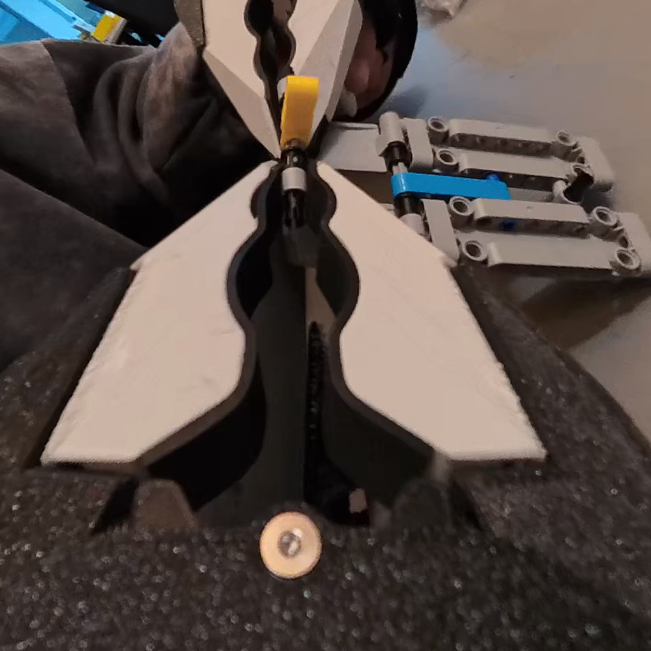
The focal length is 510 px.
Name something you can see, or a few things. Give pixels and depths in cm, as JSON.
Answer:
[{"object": "grey bush", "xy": [292, 179], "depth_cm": 13.3}, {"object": "yellow connector", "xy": [298, 111], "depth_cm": 13.3}, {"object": "blue beam", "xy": [451, 186], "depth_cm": 15.5}]

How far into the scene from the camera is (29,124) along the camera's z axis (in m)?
0.331

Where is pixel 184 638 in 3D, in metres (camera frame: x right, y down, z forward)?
(-0.013, 0.026, 0.052)

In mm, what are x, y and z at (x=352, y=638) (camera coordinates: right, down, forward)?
(2, 26, 52)

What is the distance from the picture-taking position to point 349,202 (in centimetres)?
11.0

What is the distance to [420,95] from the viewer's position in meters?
0.294

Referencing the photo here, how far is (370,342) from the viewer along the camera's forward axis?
8.2 centimetres

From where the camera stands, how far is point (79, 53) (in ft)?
1.179

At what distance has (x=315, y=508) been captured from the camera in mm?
233

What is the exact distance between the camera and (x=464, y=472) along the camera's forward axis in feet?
0.226

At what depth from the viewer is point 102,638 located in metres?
0.051
